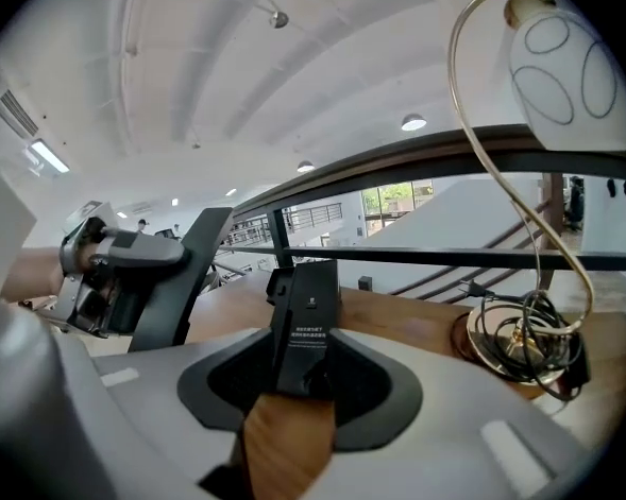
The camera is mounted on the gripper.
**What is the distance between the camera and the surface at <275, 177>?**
It's roughly 4.93 m from the lens.

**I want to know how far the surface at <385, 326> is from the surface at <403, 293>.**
Best guess: 1.82 m.

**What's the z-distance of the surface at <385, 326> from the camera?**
The surface at <385, 326> sits about 0.24 m away.

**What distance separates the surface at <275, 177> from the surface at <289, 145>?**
Just about 1.26 m.

